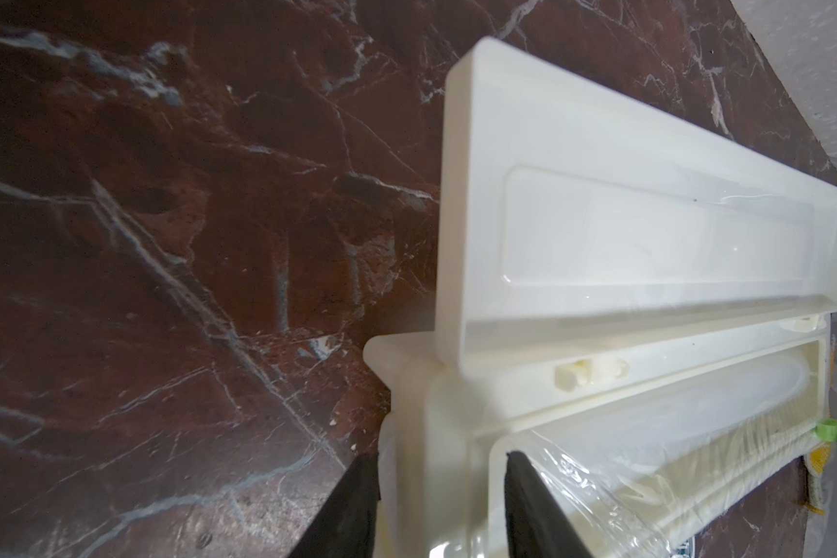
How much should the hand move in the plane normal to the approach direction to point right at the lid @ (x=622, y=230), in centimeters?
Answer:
Right by 5.9 centimeters and up by 5.5 centimeters
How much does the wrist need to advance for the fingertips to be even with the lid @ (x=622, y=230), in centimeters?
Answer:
4.1 centimeters
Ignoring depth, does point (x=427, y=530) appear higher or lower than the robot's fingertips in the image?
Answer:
Lower
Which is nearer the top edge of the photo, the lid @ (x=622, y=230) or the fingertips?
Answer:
The lid @ (x=622, y=230)
